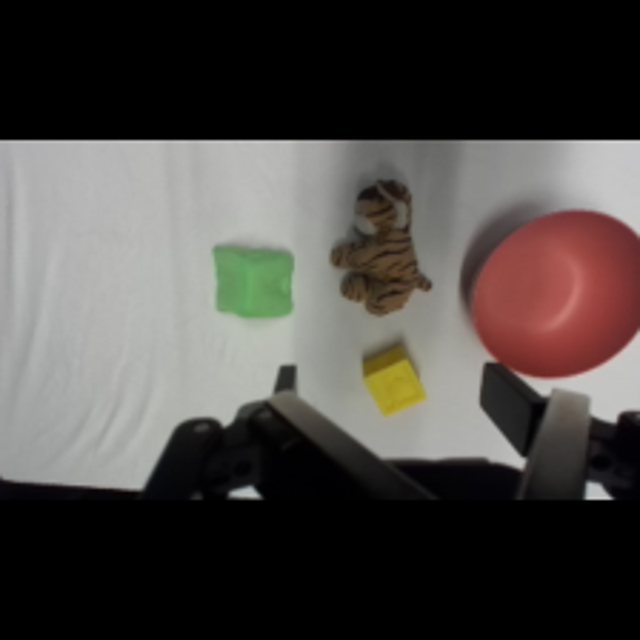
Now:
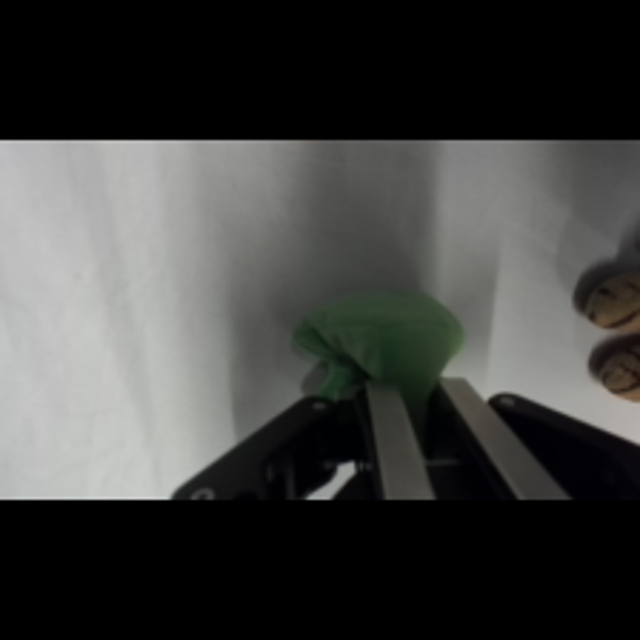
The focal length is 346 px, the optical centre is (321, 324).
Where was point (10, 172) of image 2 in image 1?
[111, 188]
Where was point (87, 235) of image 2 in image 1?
[137, 213]
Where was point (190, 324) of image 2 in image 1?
[173, 253]
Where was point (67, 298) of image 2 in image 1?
[126, 238]
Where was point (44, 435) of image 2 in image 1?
[111, 297]
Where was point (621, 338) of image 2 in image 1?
[352, 274]
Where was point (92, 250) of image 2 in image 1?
[138, 219]
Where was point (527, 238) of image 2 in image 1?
[307, 227]
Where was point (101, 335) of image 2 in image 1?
[138, 255]
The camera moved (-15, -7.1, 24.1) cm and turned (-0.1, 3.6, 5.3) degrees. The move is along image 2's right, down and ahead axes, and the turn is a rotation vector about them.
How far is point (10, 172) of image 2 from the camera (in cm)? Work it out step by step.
Same point in image 1: (111, 188)
Lens distortion: small
Without the rotation = (111, 188) rotated by (0.1, -3.6, -5.3) degrees = (67, 203)
Parallax in x = 67 - 10 = 57 px
Pixels from centre = 67 - 321 = -254 px
Depth = (focal length * move right - pixels from centre * move ahead) / parallax = (346 * (-15) - (-254) * 24.1) / 57 = (-5190 - (-6121.4)) / 57 = 931.4 / 57 = 16.3 cm
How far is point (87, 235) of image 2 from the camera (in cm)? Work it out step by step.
Same point in image 1: (137, 213)
Lens distortion: small
Without the rotation = (137, 213) rotated by (0.1, -3.6, -5.3) degrees = (98, 227)
Parallax in x = 98 - 87 = 11 px
Pixels from centre = 98 - 321 = -223 px
Depth = (focal length * move right - pixels from centre * move ahead) / parallax = (346 * (-15) - (-223) * 24.1) / 11 = (-5190 - (-5374.3)) / 11 = 184.3 / 11 = 16.8 cm
